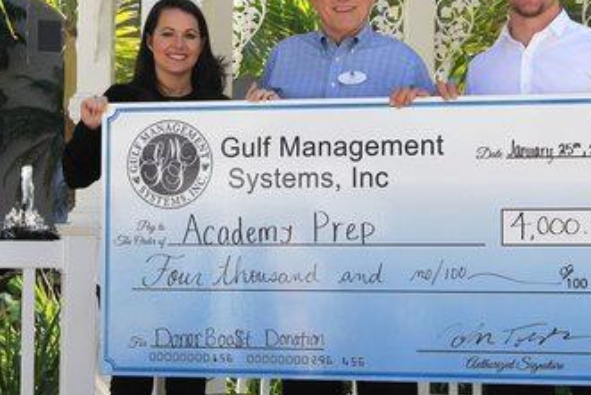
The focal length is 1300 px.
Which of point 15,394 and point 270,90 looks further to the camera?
point 15,394

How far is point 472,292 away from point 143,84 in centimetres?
133

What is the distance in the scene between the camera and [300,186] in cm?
418

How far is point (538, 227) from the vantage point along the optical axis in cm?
400

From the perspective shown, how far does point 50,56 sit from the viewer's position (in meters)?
27.9

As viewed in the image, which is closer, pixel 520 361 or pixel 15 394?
pixel 520 361

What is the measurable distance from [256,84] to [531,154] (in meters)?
1.02

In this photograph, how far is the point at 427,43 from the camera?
751 cm

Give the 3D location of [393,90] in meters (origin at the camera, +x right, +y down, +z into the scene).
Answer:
(0.31, -0.34, 4.15)

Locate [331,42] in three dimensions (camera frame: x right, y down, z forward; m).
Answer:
(0.12, -0.52, 4.31)

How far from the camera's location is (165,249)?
4.29 metres

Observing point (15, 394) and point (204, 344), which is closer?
point (204, 344)

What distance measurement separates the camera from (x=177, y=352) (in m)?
4.24

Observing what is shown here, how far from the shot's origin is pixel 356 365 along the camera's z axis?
4.10 meters

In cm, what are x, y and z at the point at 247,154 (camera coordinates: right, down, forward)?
(-16, -14, 421)

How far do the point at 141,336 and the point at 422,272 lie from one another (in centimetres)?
94

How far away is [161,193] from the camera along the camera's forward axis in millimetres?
4287

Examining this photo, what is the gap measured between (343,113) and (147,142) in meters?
0.66

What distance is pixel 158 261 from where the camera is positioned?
14.1ft

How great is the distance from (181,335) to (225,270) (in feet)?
0.84

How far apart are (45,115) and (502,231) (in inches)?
912
